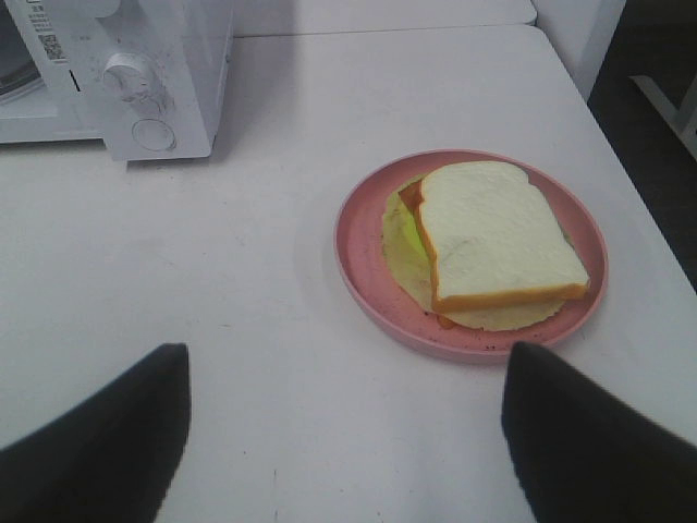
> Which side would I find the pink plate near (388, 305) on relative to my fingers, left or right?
right
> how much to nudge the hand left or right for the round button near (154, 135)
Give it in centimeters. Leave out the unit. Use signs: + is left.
16.7
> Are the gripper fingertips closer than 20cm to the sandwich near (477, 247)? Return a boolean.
False
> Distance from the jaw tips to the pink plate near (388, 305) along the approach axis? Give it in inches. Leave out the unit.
10.8
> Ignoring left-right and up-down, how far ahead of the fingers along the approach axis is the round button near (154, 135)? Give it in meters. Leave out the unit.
0.397
